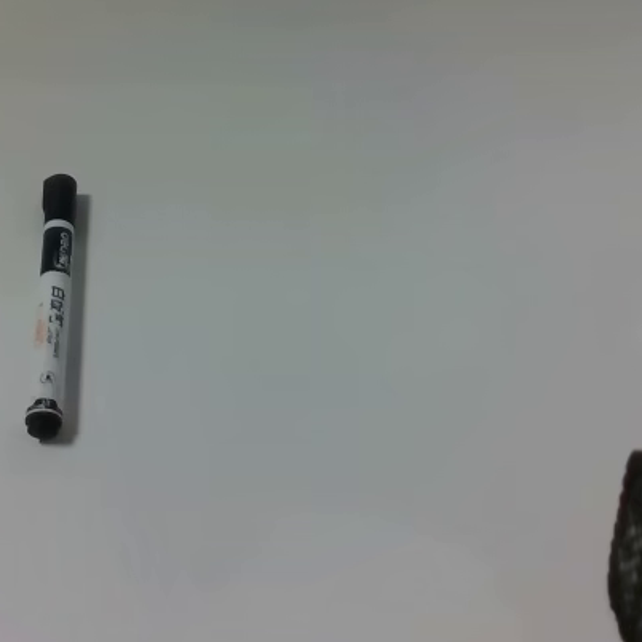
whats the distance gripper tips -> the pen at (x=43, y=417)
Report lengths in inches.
The distance separating the pen from the fingertips is 11.3 inches.
